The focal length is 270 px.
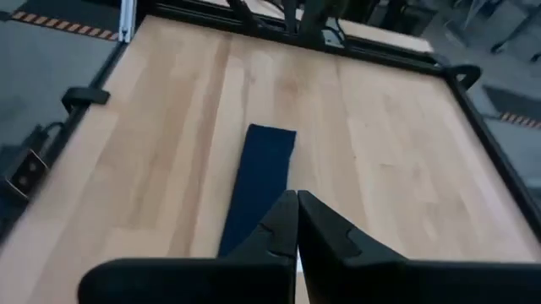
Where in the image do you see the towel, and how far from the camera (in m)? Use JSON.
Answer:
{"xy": [266, 165], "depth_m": 0.390}

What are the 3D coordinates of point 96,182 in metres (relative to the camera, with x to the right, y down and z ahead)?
(-0.217, 0.037, 0.337)

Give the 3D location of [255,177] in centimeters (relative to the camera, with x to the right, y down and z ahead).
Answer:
(-2.3, 3.4, 37.4)

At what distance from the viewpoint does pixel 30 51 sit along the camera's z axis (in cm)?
142.6

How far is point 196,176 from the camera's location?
37.3cm

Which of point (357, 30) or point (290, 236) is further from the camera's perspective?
point (357, 30)

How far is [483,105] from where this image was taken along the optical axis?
7.247 ft

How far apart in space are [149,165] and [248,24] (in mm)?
389

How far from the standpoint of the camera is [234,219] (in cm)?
33.2

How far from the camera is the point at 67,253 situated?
0.937ft

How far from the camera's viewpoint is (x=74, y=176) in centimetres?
33.5

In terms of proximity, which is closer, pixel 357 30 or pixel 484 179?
pixel 484 179

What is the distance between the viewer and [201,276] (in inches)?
1.37

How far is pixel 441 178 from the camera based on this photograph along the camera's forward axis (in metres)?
0.475

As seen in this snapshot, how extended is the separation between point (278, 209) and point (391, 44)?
2.548ft

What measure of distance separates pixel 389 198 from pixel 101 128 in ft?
1.434

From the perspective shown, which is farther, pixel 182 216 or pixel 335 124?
pixel 335 124

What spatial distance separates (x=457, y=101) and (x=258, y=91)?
0.479m
